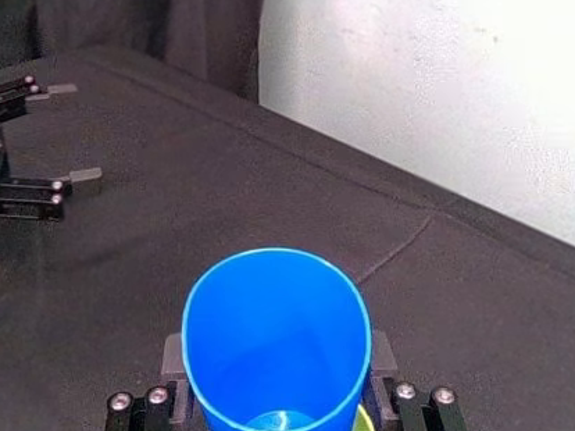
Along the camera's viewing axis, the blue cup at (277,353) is twenty centimetres out.
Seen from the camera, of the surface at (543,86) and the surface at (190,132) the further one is the surface at (543,86).
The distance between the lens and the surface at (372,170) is fifty-one centimetres.
